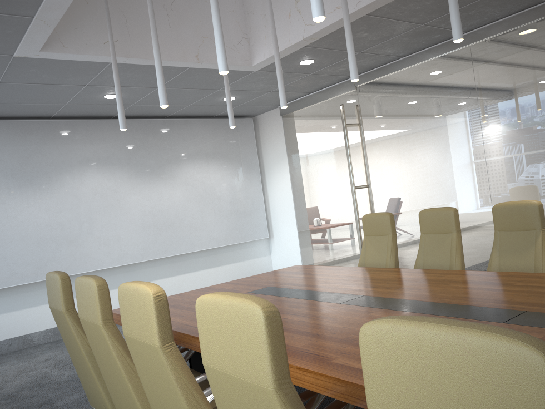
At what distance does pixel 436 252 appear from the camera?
495 centimetres

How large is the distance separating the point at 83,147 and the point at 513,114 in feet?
20.8

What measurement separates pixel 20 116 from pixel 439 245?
6.31 meters

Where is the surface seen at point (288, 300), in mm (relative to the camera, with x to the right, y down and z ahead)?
(131, 763, 3937)

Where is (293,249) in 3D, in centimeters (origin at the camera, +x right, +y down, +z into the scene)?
(41, 88, 976)

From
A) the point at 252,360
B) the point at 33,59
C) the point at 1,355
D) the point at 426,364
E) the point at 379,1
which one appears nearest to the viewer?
the point at 426,364

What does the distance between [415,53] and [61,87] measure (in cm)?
480

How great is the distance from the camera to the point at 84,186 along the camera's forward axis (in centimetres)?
800

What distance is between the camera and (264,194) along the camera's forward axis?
33.8ft

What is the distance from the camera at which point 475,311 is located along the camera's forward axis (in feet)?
9.41

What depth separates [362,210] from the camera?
26.7 ft

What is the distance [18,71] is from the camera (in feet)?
17.9

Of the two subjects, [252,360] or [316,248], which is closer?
[252,360]

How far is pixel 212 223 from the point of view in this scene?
30.7 ft

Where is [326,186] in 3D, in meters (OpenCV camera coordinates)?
(0.95, -0.33, 8.76)

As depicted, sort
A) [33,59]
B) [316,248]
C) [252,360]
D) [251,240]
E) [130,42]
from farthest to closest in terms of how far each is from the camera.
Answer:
[251,240], [316,248], [130,42], [33,59], [252,360]

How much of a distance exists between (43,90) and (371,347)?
20.8ft

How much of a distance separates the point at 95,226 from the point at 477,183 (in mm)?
5839

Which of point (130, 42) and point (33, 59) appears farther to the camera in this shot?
point (130, 42)

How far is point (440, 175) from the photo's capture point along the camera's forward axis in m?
6.90

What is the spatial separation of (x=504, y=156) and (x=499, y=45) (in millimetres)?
1356

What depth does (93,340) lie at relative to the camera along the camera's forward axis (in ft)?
9.71

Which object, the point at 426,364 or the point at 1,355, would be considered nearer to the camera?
the point at 426,364
